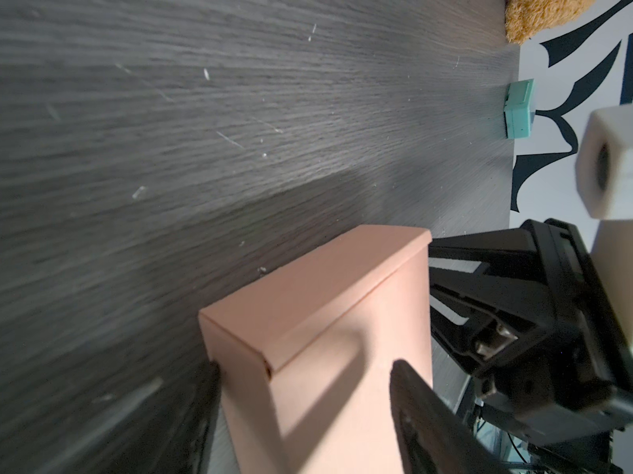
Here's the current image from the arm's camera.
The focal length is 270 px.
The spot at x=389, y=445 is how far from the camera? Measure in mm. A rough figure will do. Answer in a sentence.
The spot at x=389, y=445 is at a depth of 119 millimetres.

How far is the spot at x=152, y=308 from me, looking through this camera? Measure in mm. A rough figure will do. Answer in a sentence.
The spot at x=152, y=308 appears at a camera distance of 82 millimetres.

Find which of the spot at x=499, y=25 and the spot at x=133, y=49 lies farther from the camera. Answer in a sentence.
Between the spot at x=499, y=25 and the spot at x=133, y=49, the more distant from the lens is the spot at x=499, y=25.

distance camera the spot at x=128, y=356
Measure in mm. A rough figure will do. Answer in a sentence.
In camera coordinates, the spot at x=128, y=356 has a depth of 79 millimetres.

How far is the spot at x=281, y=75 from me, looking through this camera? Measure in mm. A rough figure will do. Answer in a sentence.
The distance from the camera to the spot at x=281, y=75 comes out to 106 millimetres.

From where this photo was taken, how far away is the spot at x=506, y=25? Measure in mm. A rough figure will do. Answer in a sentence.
The camera sees the spot at x=506, y=25 at a depth of 368 millimetres.

